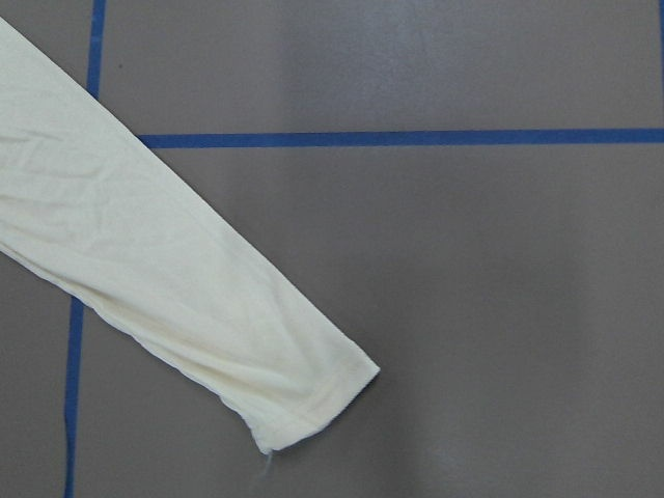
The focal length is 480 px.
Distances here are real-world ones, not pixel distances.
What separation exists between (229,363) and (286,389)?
0.04m

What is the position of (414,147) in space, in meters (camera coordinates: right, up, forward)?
(0.055, 0.068, 0.325)

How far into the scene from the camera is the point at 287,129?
33.5 centimetres

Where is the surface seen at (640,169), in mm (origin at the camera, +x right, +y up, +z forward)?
(199, 50, 310)

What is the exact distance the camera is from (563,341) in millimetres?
306

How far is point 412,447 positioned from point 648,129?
0.847 feet

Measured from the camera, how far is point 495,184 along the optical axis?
1.044ft

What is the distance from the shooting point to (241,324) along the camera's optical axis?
32.6 cm

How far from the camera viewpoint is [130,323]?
332 mm

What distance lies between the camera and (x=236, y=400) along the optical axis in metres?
0.32

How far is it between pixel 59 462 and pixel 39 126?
241 mm

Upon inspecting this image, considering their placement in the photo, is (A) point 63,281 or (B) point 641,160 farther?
(A) point 63,281

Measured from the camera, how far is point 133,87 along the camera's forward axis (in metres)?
0.35

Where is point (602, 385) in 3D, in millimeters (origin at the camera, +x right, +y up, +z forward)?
(170, -87, 302)

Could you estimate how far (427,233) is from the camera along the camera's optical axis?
320 millimetres

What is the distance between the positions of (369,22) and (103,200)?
227 millimetres

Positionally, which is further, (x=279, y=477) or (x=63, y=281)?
(x=63, y=281)

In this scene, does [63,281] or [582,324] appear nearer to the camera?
[582,324]

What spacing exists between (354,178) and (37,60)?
0.26m

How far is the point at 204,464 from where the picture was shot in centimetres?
32.2

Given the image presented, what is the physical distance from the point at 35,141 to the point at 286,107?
18.8cm
